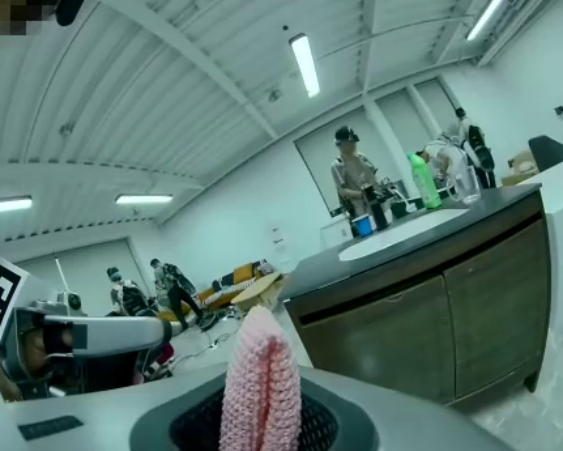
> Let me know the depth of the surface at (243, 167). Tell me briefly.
About 4.30 m from the camera.
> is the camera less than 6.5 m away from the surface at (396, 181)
Yes.
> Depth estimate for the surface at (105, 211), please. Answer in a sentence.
It's about 3.07 m away.
